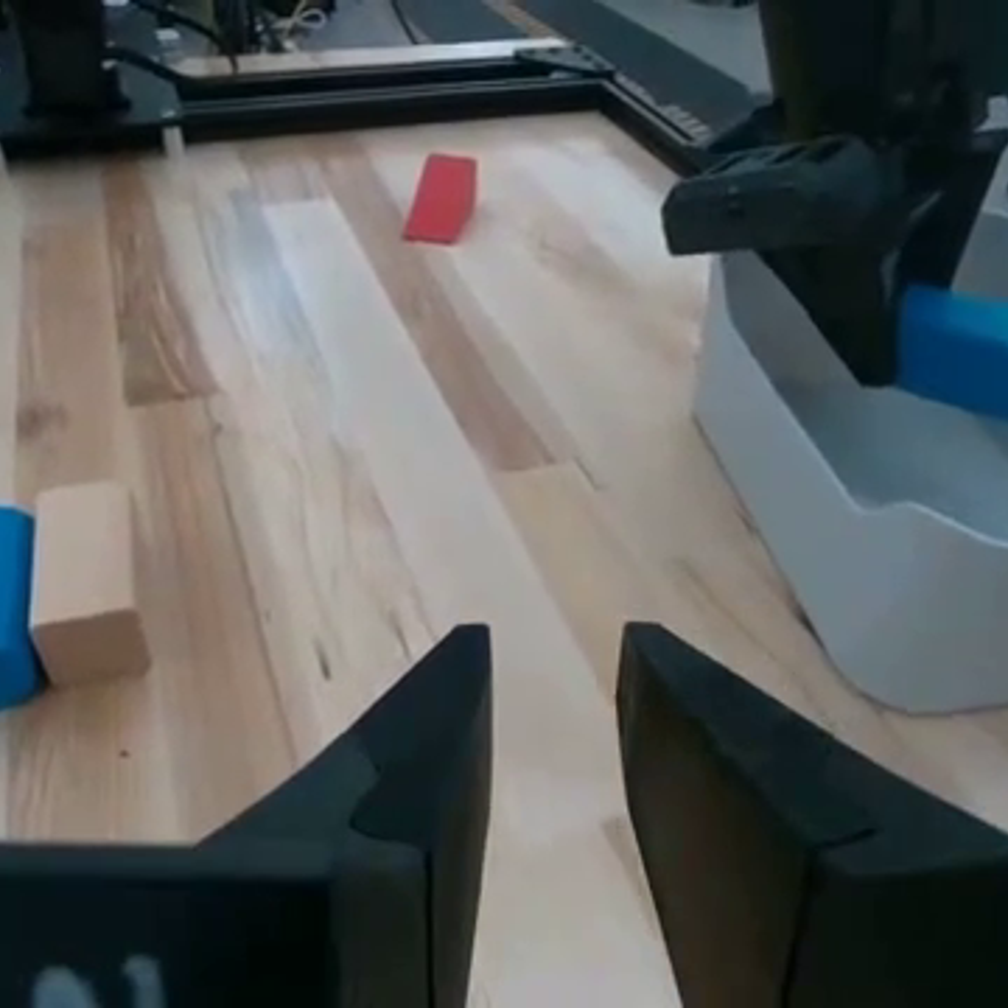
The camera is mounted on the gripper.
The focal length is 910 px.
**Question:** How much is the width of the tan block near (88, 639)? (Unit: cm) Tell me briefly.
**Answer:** 3.0 centimeters

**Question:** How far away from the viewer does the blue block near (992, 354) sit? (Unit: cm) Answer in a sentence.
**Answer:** It's 30.6 centimeters away.

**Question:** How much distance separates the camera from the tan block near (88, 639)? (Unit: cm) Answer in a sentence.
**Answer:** The depth is 26.7 centimeters.

